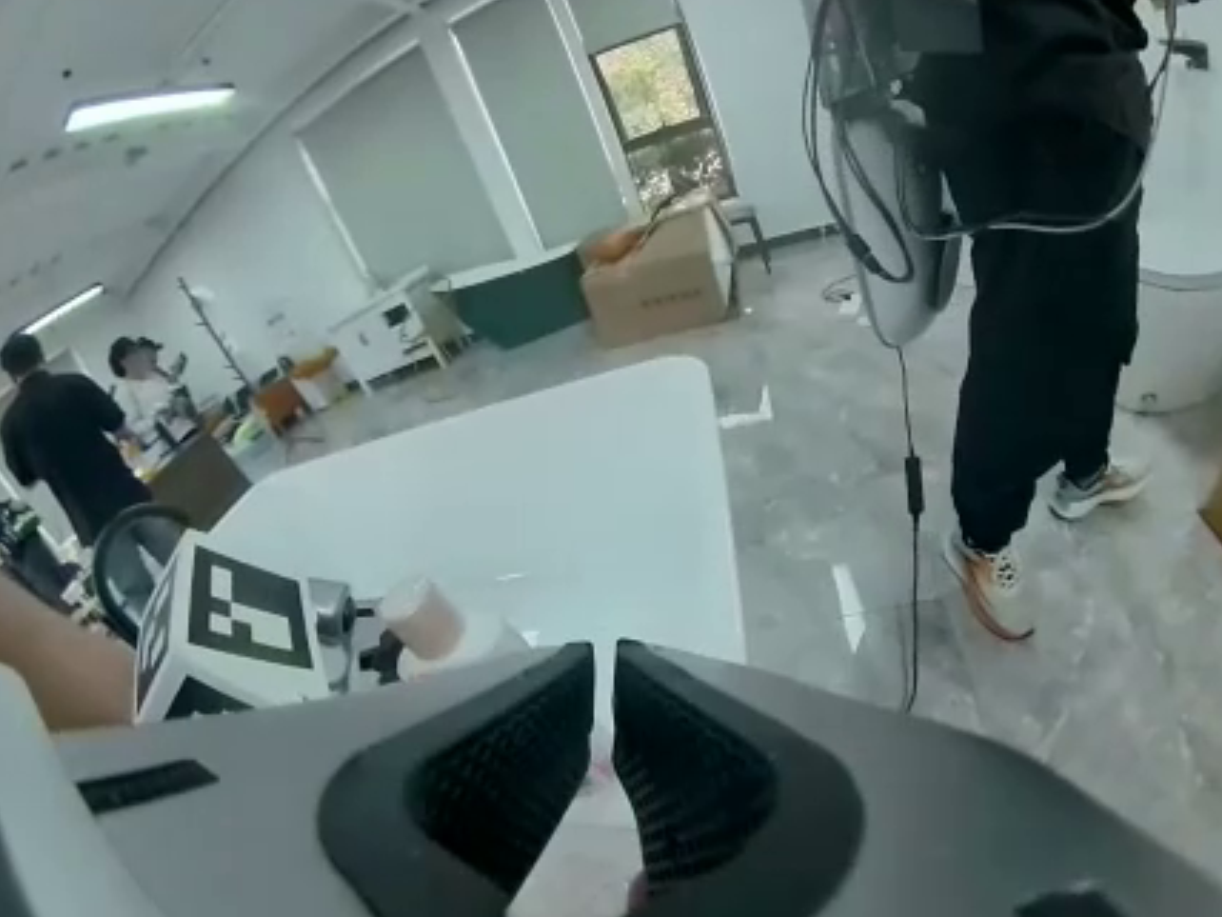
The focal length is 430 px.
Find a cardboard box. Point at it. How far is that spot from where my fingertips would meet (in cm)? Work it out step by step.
Where the fingertips would meet: pixel (582, 624), depth ~ 10.7 cm
Cardboard box: pixel (675, 281), depth ~ 217.8 cm
Forward = object depth - fingertip depth = 217.8 - 10.7 = 207.1 cm
Right of the fingertips ~ 35.0 cm
Down from the fingertips ~ -78.3 cm
Straight-line distance = sqrt(forward**2 + right**2 + down**2) = sqrt(207.1**2 + 35.0**2 + (-78.3)**2) = 224.2 cm
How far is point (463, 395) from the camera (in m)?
2.80
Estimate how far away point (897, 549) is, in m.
0.92
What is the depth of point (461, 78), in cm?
267.5
